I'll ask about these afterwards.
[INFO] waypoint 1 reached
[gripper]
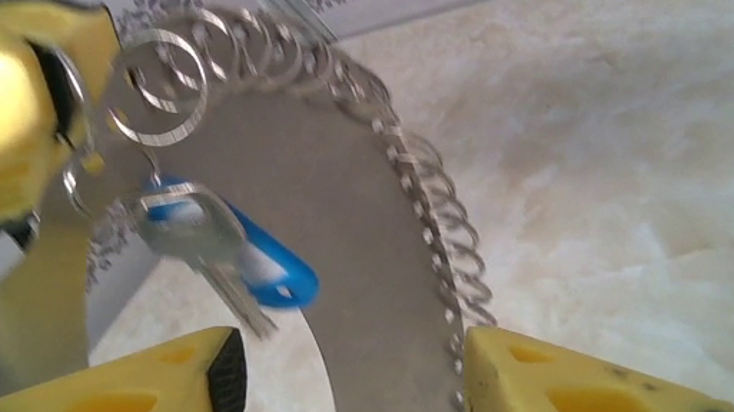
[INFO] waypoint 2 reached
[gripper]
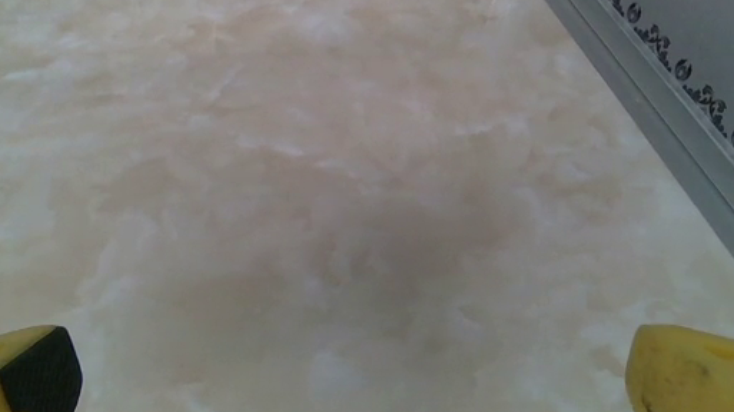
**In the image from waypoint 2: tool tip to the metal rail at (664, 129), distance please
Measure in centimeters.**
28.0 cm.

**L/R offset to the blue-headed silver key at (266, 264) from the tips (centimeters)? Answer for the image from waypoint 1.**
Left 1.9 cm.

